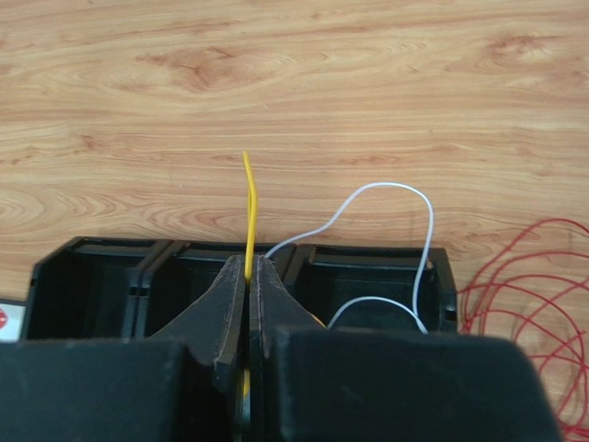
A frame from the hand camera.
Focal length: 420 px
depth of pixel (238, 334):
8.9 cm.
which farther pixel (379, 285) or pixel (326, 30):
Pixel (326, 30).
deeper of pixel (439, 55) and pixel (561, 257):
Pixel (439, 55).
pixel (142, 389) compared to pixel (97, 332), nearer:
Pixel (142, 389).
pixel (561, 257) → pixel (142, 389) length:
39.4 cm.
